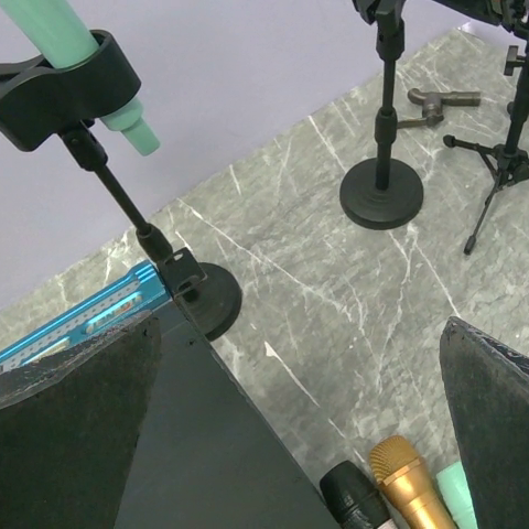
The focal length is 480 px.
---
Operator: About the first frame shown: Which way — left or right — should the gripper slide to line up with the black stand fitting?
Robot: left
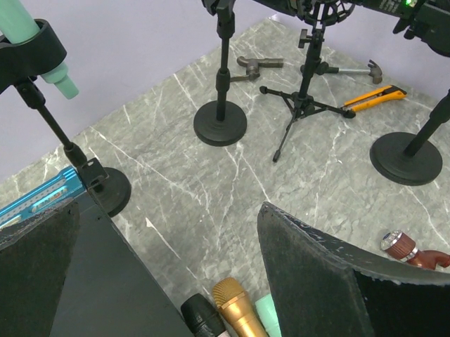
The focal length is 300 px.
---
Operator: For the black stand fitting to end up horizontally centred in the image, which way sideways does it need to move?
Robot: right
